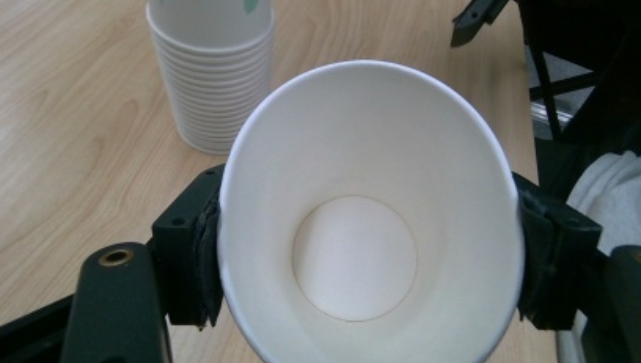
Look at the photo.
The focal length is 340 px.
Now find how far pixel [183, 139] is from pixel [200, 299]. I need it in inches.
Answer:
8.5 in
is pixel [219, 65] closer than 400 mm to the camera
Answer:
yes
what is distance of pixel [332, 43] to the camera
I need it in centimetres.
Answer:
35.6 cm
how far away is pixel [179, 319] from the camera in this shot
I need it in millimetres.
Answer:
72 mm
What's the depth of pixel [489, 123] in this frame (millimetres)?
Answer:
331 mm
